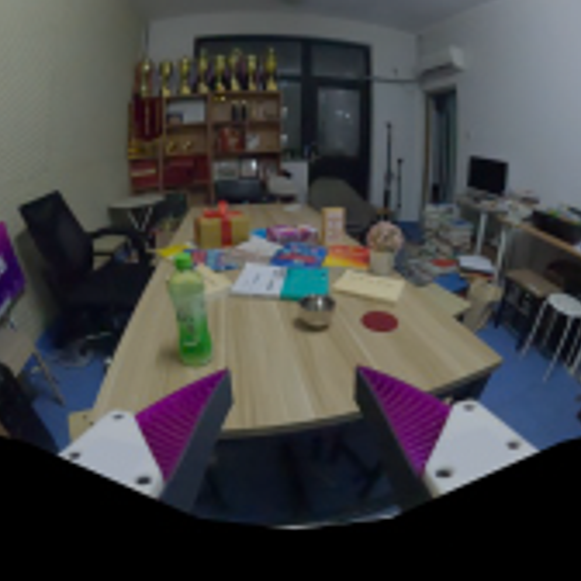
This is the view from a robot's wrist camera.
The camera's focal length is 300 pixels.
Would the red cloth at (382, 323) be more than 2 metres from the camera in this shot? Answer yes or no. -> no
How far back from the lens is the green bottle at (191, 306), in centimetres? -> Roughly 51.4 centimetres from the viewpoint.
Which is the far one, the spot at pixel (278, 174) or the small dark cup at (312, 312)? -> The spot at pixel (278, 174) is the more distant one.
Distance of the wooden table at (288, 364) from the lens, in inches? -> It's roughly 22.8 inches from the lens.
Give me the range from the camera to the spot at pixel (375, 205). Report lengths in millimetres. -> It's 4079 millimetres away.
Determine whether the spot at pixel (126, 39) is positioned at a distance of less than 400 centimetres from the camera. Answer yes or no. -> yes
